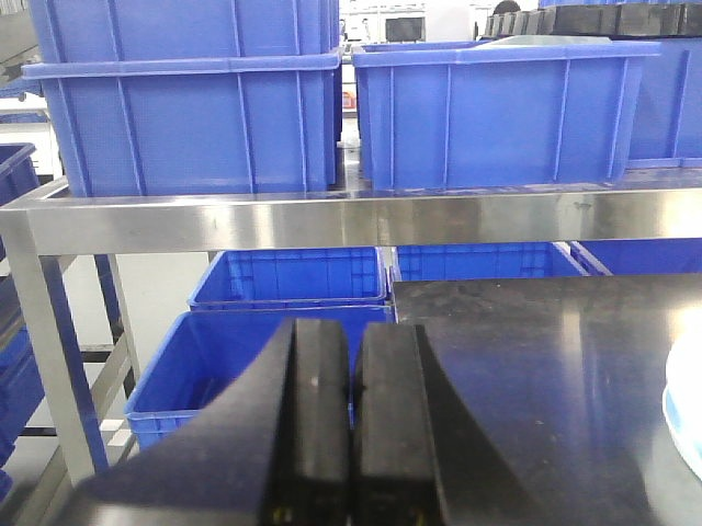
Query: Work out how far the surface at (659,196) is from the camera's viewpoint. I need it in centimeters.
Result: Approx. 60.6 cm
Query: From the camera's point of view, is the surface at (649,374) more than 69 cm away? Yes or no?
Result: No
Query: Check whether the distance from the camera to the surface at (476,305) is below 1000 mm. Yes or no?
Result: Yes
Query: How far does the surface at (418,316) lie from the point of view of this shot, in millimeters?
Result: Approx. 566 mm
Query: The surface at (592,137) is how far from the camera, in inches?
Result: Approx. 25.9 in
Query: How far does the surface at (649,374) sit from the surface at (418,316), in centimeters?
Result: Approx. 21.1 cm
